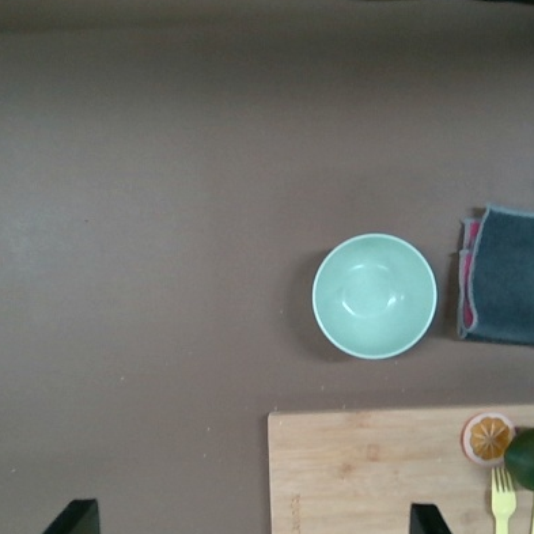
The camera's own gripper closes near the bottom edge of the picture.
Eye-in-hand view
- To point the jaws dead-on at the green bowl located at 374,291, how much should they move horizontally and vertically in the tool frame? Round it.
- 4 in to the right and 2 in up.
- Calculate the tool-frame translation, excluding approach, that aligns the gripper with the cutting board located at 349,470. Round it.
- It's 3 in to the right and 6 in down.
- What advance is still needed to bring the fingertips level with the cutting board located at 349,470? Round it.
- 15 in ahead.
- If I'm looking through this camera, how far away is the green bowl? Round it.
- I'd estimate 22 in.
